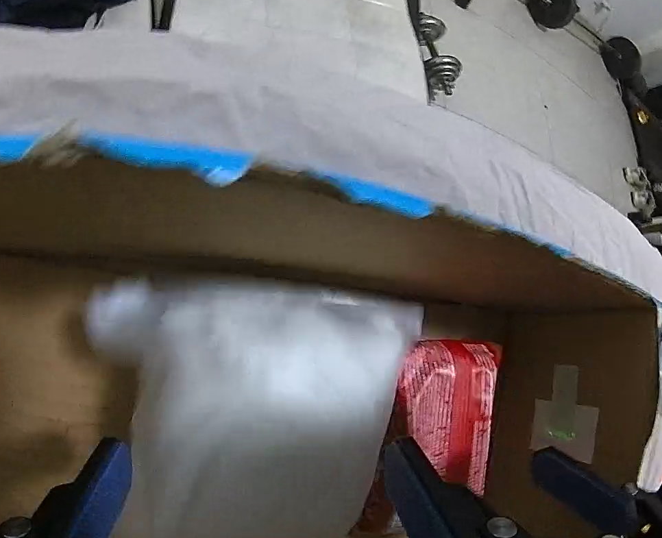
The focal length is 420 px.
Prompt: Point to the red snack packet, then give the depth in cm. Answer "n/a" if you can't see it.
Response: (452, 406), 18.5 centimetres

Prompt: Where in the image do you see an open cardboard box, and how far from the camera (in cm)? Answer "n/a" if you can't see it.
Response: (185, 221), 9.9 centimetres

Prompt: Is there a white zip bag in this image? (yes/no)
Response: Yes

